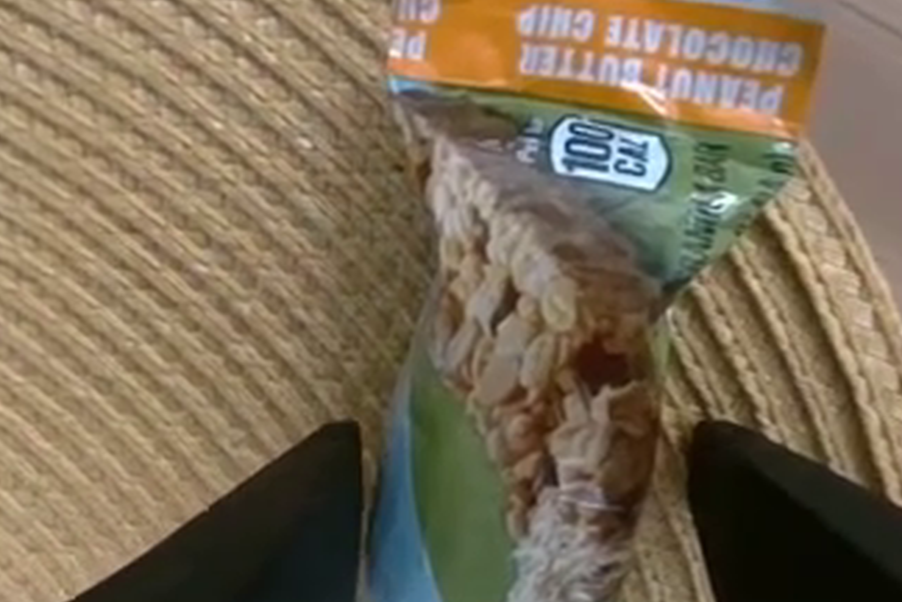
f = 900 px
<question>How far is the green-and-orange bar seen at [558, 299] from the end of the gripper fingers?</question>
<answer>Distance is 1.3 inches.</answer>
